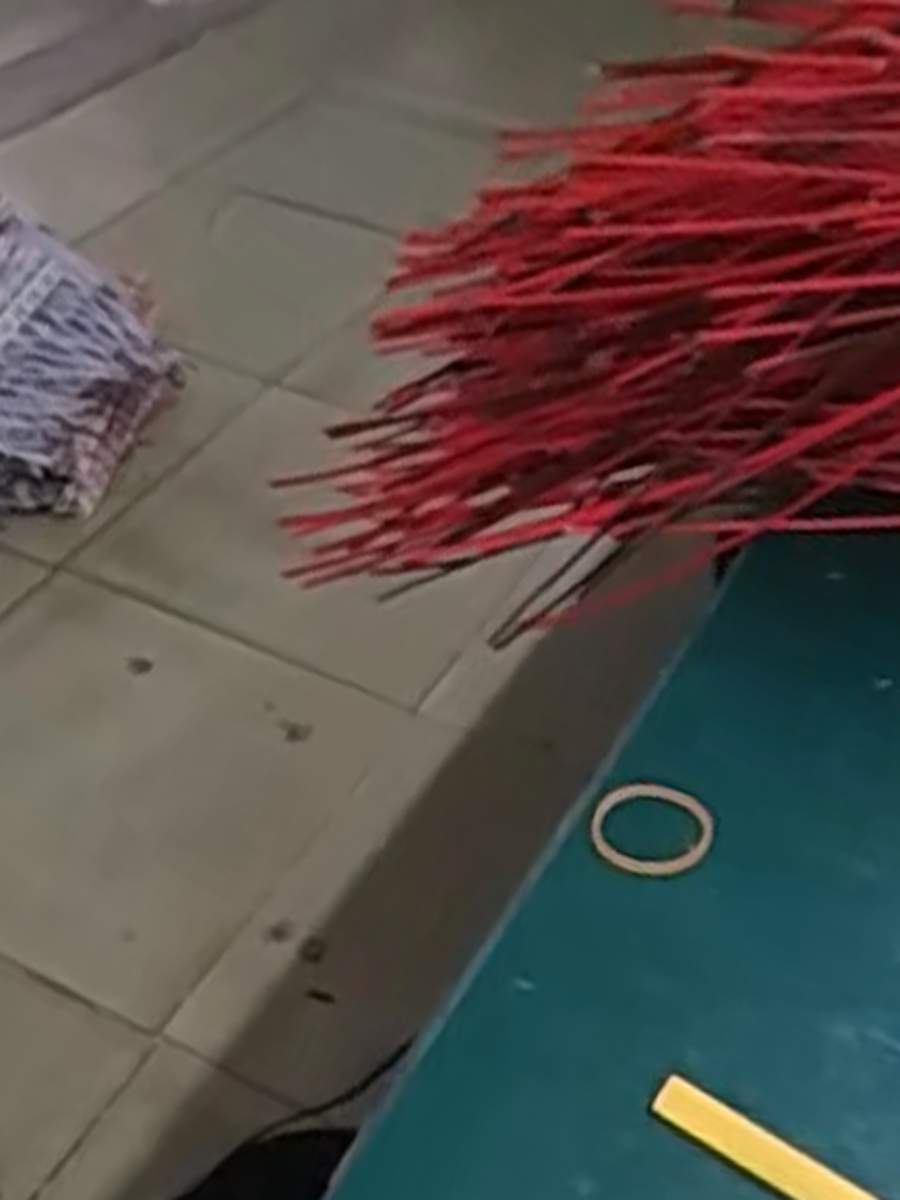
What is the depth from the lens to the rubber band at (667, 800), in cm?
41.3
